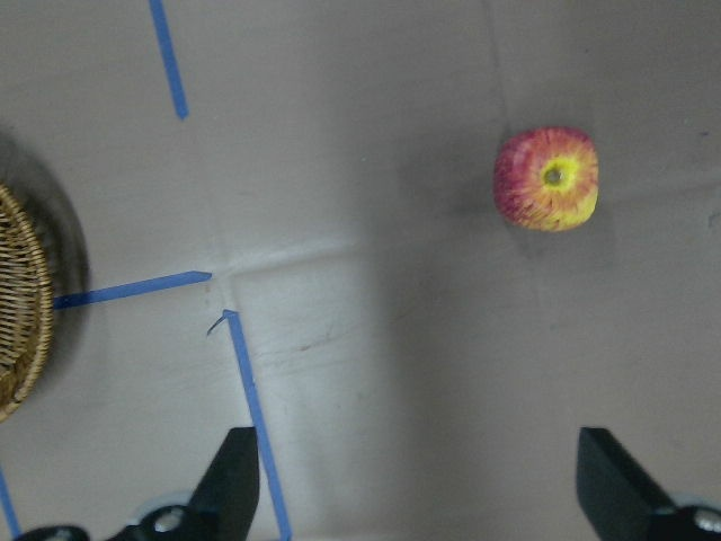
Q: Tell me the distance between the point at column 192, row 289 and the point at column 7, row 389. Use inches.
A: 6.5 inches
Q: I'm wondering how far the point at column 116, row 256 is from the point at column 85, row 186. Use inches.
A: 2.3 inches
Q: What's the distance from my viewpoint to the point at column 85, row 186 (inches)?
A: 15.8 inches
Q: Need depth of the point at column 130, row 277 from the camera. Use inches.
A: 16.2 inches
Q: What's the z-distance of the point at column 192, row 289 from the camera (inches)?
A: 16.2 inches
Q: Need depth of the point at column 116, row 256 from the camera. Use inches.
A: 16.1 inches
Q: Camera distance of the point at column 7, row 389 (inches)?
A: 16.1 inches
